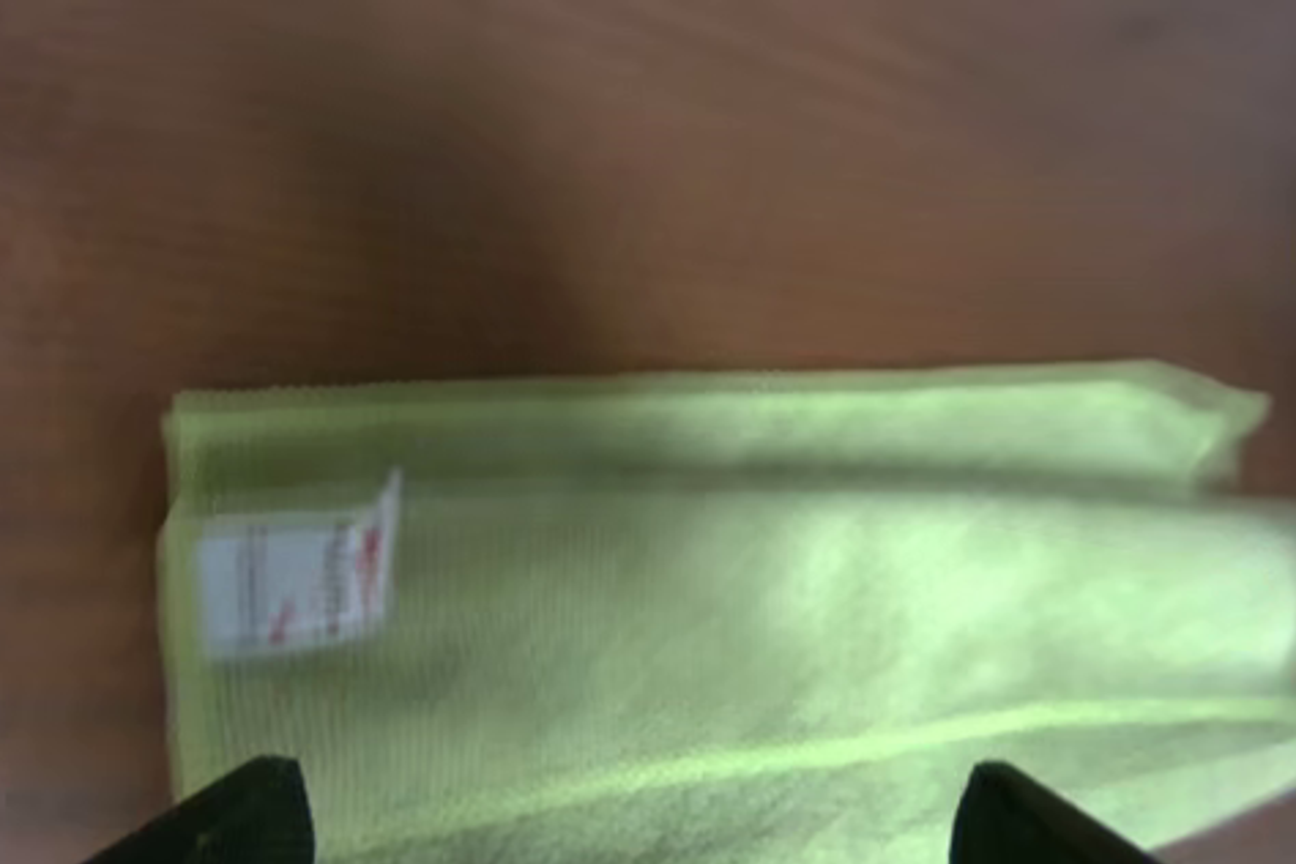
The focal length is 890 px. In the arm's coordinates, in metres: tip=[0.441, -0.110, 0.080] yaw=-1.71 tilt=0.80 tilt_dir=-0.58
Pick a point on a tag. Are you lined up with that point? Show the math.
Tag: pixel (293, 564)
Going straight down, the gripper lands at: (452, 767)
Gap right in the image ≈ -0.030 m
Gap up in the image ≈ 0.036 m
Image right, in the arm's axes = (cos(yaw), sin(yaw)) = (cos(-1.71), sin(-1.71)) = (-0.139, -0.990)
Image up, in the arm's axes = (-sin(yaw), cos(yaw)) = (0.990, -0.139)
Move = gap right * image right + gap up * image up = -0.030 * (-0.139, -0.990) + 0.036 * (0.990, -0.139) = (0.040, 0.025) m
Target = tip + move = (0.441, -0.110) + (0.040, 0.025) = (0.481, -0.085) m
Distance to move = sqrt(0.040^2 + 0.025^2) = 0.047 m
Lined up (within 0.02 m)? 0.047 >= 0.02, so no
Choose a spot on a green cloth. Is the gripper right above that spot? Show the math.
Green cloth: pixel (777, 591)
Going straight down, the gripper lands at: (452, 767)
Gap right in the image ≈ 0.069 m
Gap up in the image ≈ 0.037 m
Image right, in the arm's axes = (cos(yaw), sin(yaw)) = (cos(-1.71), sin(-1.71)) = (-0.139, -0.990)
Image up, in the arm's axes = (-sin(yaw), cos(yaw)) = (0.990, -0.139)
Move = gap right * image right + gap up * image up = 0.069 * (-0.139, -0.990) + 0.037 * (0.990, -0.139) = (0.027, -0.073) m
Target = tip + move = (0.441, -0.110) + (0.027, -0.073) = (0.468, -0.183) m
Distance to move = sqrt(0.027^2 + (-0.073)^2) = 0.078 m
Lined up (within 0.02 m)? 0.078 >= 0.02, so no
